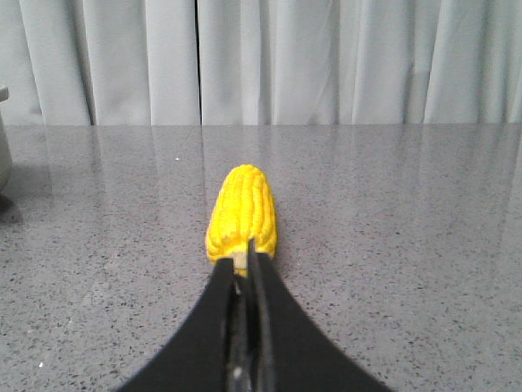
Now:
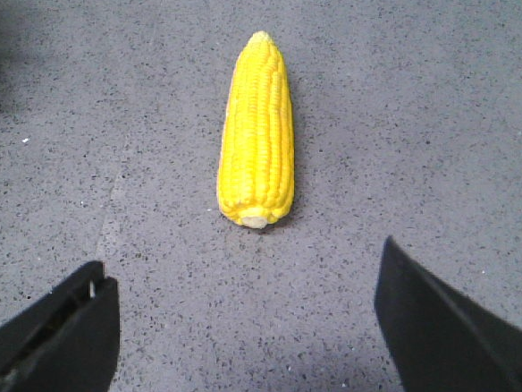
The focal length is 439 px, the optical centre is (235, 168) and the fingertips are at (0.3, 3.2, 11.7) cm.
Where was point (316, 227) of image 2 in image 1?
[301, 283]
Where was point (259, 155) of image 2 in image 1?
[244, 208]
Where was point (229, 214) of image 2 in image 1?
[216, 256]
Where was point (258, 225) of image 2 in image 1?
[243, 265]
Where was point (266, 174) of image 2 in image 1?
[250, 216]
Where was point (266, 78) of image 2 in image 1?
[250, 176]
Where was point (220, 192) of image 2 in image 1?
[208, 238]
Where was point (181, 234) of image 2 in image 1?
[168, 289]
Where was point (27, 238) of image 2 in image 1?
[16, 294]
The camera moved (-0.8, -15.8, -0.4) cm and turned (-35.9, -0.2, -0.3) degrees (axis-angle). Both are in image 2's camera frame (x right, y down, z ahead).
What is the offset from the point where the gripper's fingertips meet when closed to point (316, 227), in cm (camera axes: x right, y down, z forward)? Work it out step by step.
Same point in image 1: (301, 283)
Lens distortion: small
Corrected for the turn = (301, 283) rotated by (35.9, 0.2, 0.3) degrees = (305, -2)
Disparity in y = -2 - 227 = -229 px
Pixels from centre = -2 - 168 = -170 px
Depth = (focal length * move down - pixels from centre * move ahead) / disparity = (439 * (-15.8) - (-170) * (-0.4)) / (-229) = (-6936.2 - 68) / (-229) = -7004.2 / (-229) = 30.6 cm
Right of the camera = (x - centre x) * depth / focal length = (316 - 235) * 30.6 / 439 = 5.6 cm
Down from the camera = (y - centre y) * depth / focal length = (227 - 168) * 30.6 / 439 = 4.1 cm
Offset = (right, down, depth) - fingertips = (5.6, 4.1, 30.6) - (0.3, 3.2, 11.7) = (5.3, 0.9, 18.9) cm
Between the fingers? no
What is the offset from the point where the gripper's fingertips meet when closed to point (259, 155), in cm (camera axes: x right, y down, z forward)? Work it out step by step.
Same point in image 1: (244, 208)
Lens distortion: small
Corrected for the turn = (244, 208) rotated by (35.9, 0.2, 0.3) degrees = (248, -93)
Disparity in y = -93 - 155 = -248 px
Pixels from centre = -93 - 168 = -261 px
Depth = (focal length * move down - pixels from centre * move ahead) / disparity = (439 * (-15.8) - (-261) * (-0.4)) / (-248) = (-6936.2 - 104.4) / (-248) = -7040.6 / (-248) = 28.4 cm
Right of the camera = (x - centre x) * depth / focal length = (259 - 235) * 28.4 / 439 = 1.6 cm
Down from the camera = (y - centre y) * depth / focal length = (155 - 168) * 28.4 / 439 = -0.8 cm
Offset = (right, down, depth) - fingertips = (1.6, -0.8, 28.4) - (0.3, 3.2, 11.7) = (1.3, -4.0, 16.7) cm
Between the fingers? no
